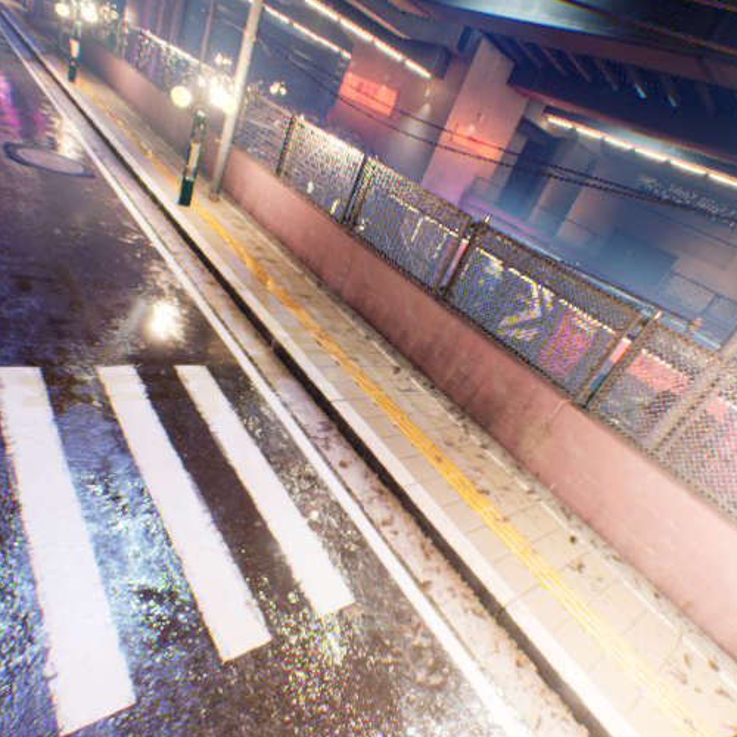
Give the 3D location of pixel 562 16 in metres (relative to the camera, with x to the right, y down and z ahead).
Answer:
(6.76, -12.18, 16.90)

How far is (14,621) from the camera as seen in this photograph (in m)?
2.59

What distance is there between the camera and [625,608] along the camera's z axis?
430 cm

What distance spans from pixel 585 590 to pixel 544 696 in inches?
47.9

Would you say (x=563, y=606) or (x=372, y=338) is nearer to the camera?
(x=563, y=606)

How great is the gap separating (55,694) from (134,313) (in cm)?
434

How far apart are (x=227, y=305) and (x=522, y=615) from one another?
5.44 metres

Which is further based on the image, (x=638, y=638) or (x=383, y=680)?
(x=638, y=638)

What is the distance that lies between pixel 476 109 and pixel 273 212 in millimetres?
26463

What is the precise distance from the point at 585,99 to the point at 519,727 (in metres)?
32.0

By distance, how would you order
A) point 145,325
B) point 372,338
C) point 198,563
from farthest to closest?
point 372,338 > point 145,325 > point 198,563

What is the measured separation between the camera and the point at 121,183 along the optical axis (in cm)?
984

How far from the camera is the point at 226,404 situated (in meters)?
4.97

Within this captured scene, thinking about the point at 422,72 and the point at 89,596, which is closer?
the point at 89,596

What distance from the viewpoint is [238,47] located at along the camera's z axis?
78.4 meters

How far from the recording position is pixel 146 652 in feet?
8.84

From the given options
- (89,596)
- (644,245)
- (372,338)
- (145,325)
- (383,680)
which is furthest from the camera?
(644,245)

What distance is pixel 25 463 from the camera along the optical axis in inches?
137

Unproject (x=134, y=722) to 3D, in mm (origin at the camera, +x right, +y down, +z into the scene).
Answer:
(-1215, 1851, 2391)

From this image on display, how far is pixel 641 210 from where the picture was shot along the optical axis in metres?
44.6

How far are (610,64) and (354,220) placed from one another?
22605 millimetres

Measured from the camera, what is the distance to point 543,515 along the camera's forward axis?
510 cm

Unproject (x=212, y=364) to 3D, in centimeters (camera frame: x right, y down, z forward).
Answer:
(-180, -3, 552)
